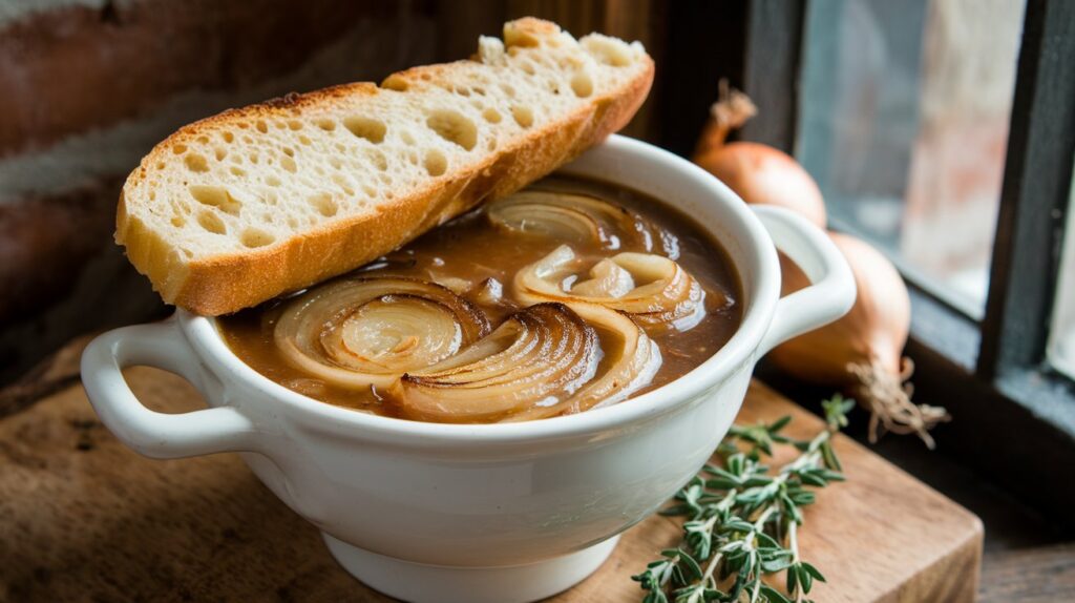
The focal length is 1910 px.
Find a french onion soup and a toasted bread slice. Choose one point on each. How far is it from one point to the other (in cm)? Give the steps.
French onion soup: pixel (506, 314), depth ≈ 47.4 cm
Toasted bread slice: pixel (365, 165), depth ≈ 49.2 cm
Offset across the image ≈ 5.3 cm
Depth offset = 49.2 - 47.4 = 1.8 cm
Total distance = √(offset across the image² + depth offset²) = √(5.3² + 1.8²) = 5.6 cm
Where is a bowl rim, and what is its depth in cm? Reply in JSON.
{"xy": [568, 422], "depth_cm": 41.8}
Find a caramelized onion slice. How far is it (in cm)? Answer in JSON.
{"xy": [374, 329], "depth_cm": 46.6}
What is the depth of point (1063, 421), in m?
0.554
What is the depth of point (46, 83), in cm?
59.3
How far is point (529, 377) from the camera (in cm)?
44.2
